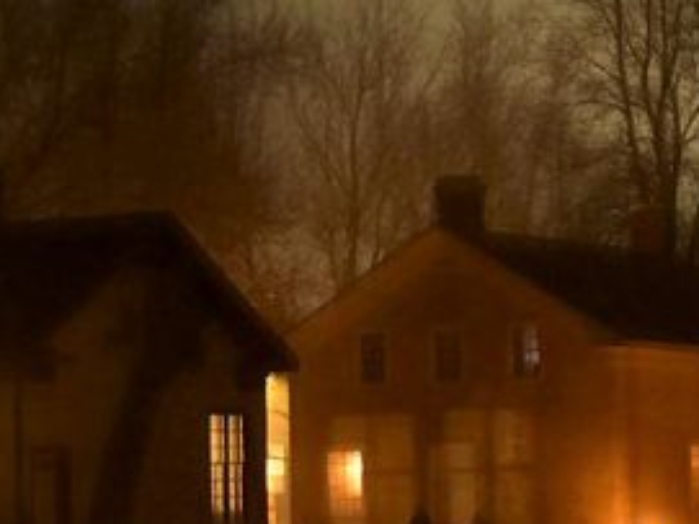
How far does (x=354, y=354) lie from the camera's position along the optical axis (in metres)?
60.7

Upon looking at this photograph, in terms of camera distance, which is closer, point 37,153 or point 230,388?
point 230,388

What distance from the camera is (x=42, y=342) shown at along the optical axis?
39.9 meters

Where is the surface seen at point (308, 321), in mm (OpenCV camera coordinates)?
(-949, 1363, 61082)

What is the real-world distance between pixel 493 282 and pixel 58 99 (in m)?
10.4

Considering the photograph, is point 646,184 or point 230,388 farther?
point 646,184

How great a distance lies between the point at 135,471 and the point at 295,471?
1971 centimetres

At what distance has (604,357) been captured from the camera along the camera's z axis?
57.4 metres

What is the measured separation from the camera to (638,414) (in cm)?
5760

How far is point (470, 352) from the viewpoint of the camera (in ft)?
195

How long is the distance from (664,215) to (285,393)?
10632mm

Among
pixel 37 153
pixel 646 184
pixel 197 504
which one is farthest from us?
pixel 646 184

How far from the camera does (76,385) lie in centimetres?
4086

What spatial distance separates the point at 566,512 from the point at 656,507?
7.05ft

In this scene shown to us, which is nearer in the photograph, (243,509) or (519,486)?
(243,509)

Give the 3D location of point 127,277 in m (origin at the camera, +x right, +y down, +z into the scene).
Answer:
(-3.54, 0.25, 42.41)

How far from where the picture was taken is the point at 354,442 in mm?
60383

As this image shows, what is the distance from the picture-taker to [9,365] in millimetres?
39669

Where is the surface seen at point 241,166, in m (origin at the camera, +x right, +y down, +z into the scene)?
(-2.51, -2.21, 61.32)

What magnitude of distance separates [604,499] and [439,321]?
5899 millimetres

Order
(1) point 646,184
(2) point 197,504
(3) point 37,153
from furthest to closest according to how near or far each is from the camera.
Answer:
(1) point 646,184 → (3) point 37,153 → (2) point 197,504

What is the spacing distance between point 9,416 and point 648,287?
2543 centimetres

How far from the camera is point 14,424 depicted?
3976 cm
